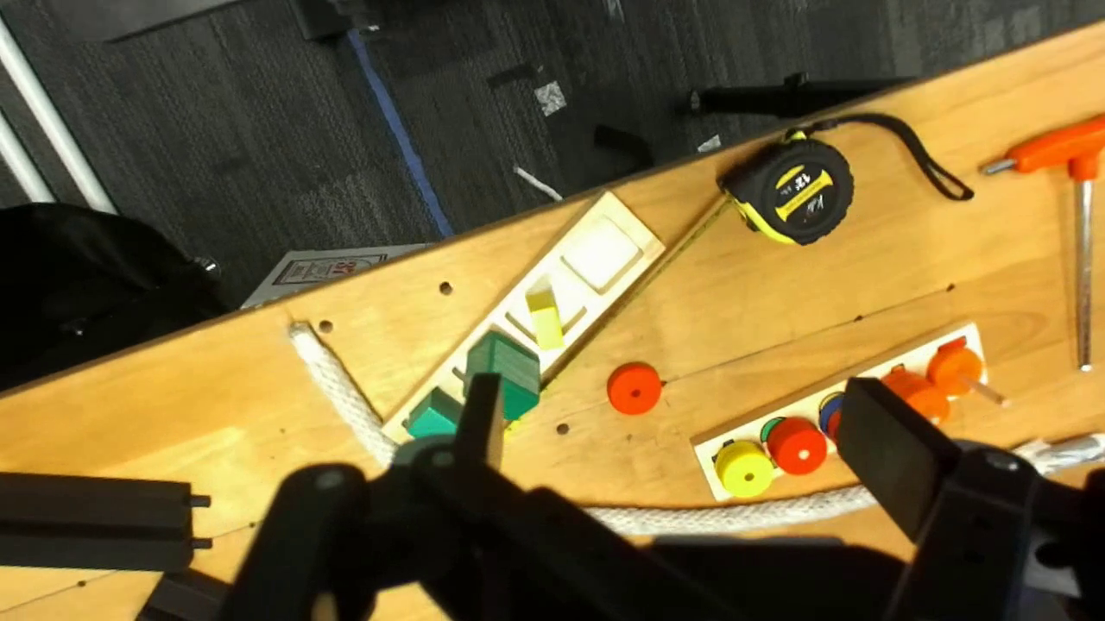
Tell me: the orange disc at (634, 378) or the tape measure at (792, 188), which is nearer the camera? the tape measure
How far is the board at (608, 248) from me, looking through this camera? approximately 40.5 centimeters
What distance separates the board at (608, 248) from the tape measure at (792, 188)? approximately 11.5 centimeters
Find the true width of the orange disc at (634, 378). approximately 3.8 centimeters
